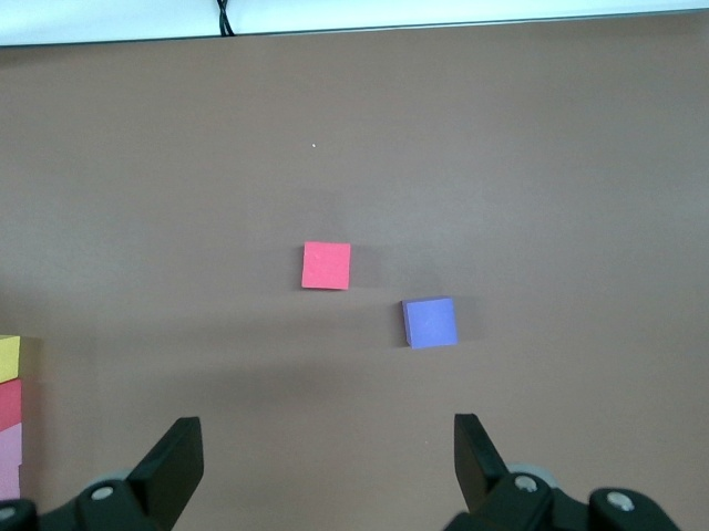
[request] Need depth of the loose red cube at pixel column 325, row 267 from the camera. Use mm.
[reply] 550 mm
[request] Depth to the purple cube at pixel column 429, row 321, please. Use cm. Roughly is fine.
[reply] 55 cm
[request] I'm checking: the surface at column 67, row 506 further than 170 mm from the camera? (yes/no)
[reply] No
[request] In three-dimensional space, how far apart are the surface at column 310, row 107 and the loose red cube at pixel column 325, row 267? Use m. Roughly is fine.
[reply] 0.24 m
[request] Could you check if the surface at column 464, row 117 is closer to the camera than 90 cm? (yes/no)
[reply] Yes
